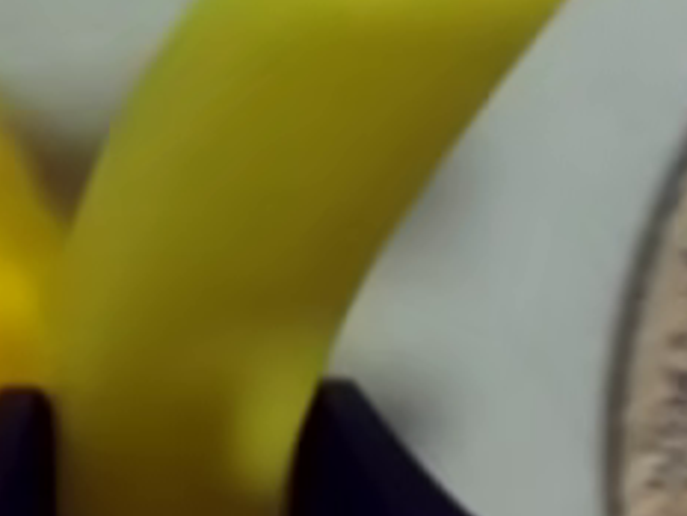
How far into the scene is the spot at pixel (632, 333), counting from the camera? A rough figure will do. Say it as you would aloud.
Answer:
fourteen inches
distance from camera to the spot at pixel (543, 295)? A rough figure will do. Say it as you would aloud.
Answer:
fourteen inches
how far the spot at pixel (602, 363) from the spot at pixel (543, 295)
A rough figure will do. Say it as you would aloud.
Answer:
one inch
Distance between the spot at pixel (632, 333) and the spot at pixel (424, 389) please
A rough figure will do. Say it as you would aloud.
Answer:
three inches
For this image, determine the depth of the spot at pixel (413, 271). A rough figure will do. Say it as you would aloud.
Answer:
fourteen inches
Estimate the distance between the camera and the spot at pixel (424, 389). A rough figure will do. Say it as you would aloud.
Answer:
fourteen inches
